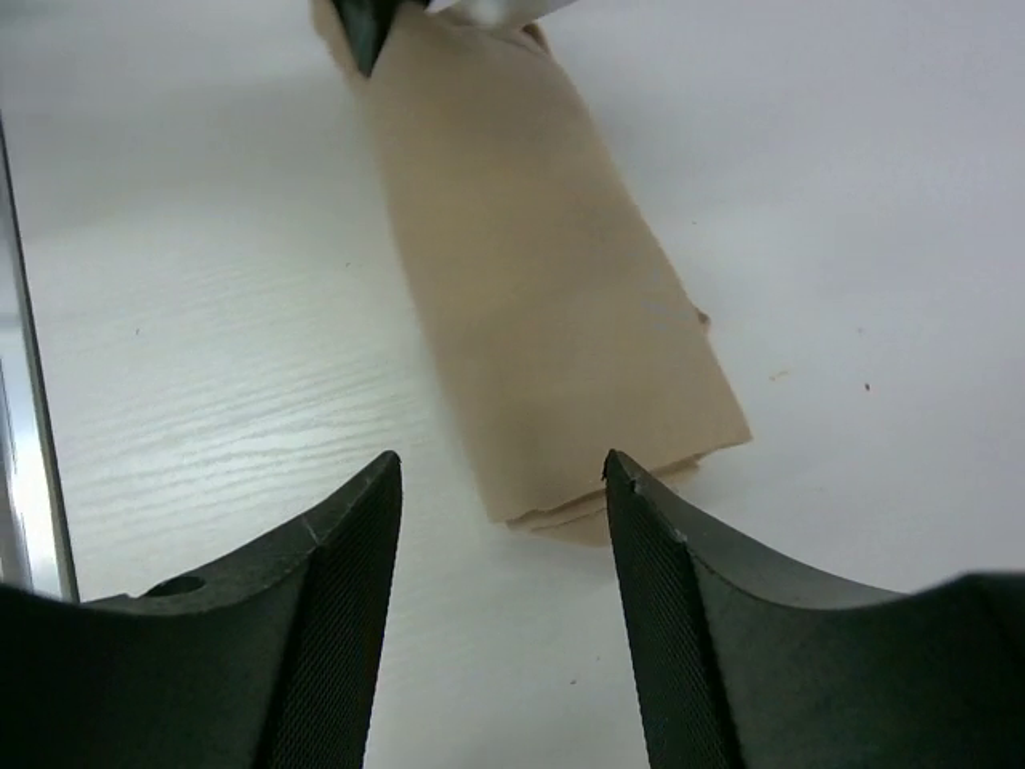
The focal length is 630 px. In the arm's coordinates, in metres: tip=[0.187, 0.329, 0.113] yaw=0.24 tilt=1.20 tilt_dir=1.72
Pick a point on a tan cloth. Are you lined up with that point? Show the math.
Tan cloth: pixel (574, 356)
Going straight down, the gripper lands at: (444, 523)
Offset right in the image ≈ 0.039 m
Offset up in the image ≈ 0.053 m
Image right, in the arm's axes = (cos(yaw), sin(yaw)) = (cos(0.24), sin(0.24)) = (0.971, 0.238)
Image up, in the arm's axes = (-sin(yaw), cos(yaw)) = (-0.238, 0.971)
Move = offset right × image right + offset up × image up = 0.039 × (0.971, 0.238) + 0.053 × (-0.238, 0.971) = (0.025, 0.061) m
Target = tip + move = (0.187, 0.329) + (0.025, 0.061) = (0.212, 0.390) m
Distance to move = √(0.025² + 0.061²) = 0.066 m
Lined up (within 0.02 m)? 0.066 ≥ 0.02, so no
